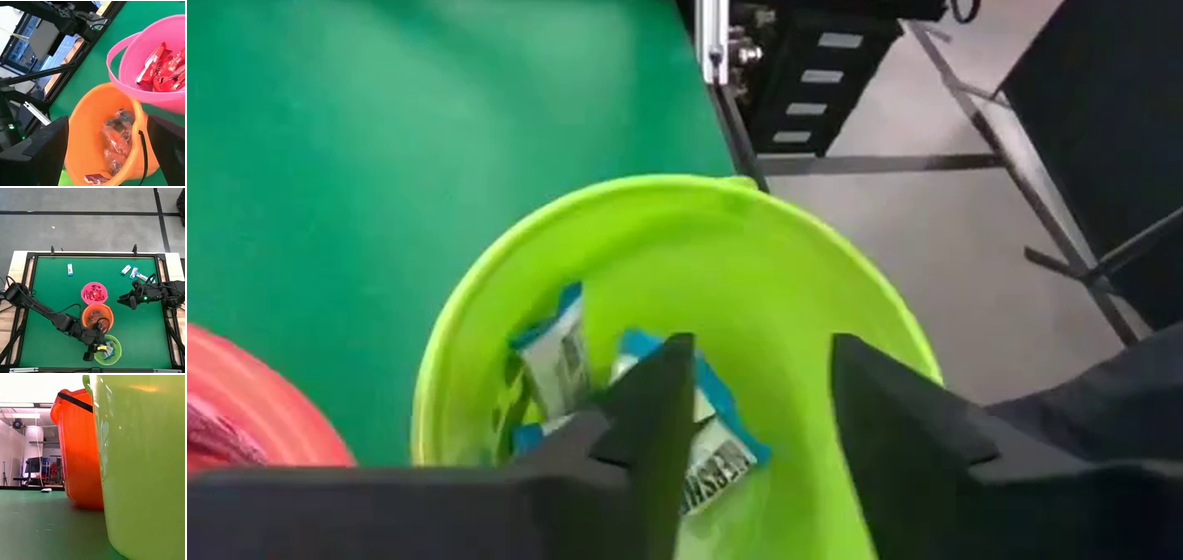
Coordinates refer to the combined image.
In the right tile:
What advance is still needed to bring the fingertips level with the green bucket @ (749, 249)? Roughly is fine. Reply in plain English. Answer: Estimated 99 millimetres.
